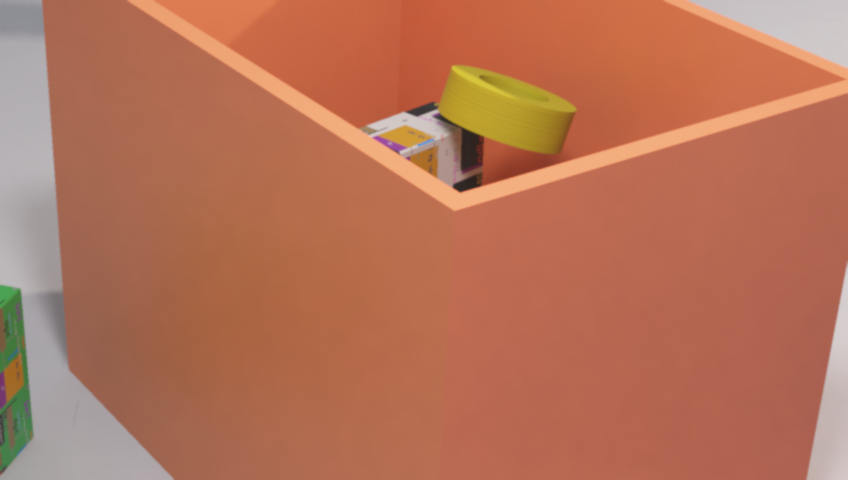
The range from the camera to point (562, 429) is 57.2 cm.
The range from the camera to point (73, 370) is 80.3 cm.
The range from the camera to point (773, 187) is 58.9 cm.
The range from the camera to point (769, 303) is 61.8 cm.
